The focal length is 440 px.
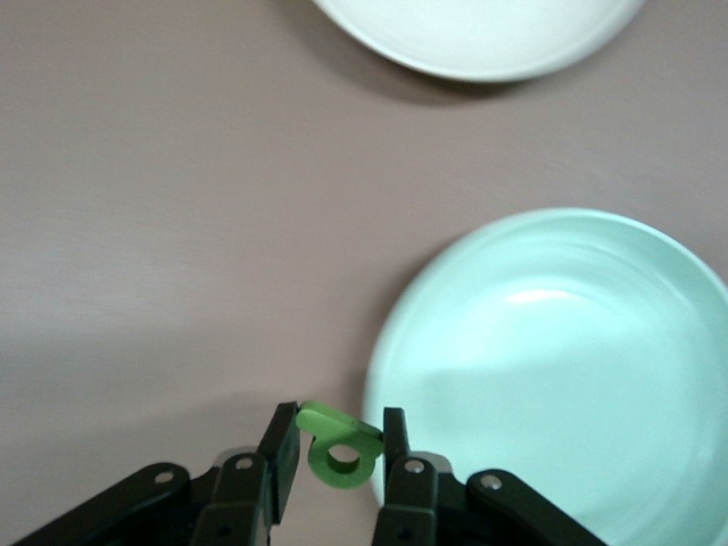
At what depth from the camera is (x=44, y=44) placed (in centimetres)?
21.9

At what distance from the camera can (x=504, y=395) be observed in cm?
22.9

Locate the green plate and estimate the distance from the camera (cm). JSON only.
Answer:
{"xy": [557, 375], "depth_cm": 23.1}

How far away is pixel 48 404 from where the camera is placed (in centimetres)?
21.7

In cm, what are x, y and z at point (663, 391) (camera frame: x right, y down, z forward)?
(15.9, 6.1, 23.4)

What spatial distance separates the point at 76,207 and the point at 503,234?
8.29 inches

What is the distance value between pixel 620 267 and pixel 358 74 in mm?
170

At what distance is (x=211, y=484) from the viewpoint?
11.6cm

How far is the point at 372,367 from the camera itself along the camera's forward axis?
218 mm

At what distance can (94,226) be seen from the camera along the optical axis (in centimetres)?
22.0

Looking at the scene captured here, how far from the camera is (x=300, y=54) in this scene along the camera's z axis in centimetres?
22.9

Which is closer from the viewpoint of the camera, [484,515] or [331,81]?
[484,515]

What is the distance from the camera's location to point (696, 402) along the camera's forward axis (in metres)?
0.232

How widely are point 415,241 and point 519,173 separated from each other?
6.8 centimetres

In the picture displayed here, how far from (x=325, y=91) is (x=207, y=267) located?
11.0 cm

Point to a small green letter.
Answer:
[341,462]

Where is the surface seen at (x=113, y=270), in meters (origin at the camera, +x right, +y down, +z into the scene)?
(-0.128, -0.004, 0.220)
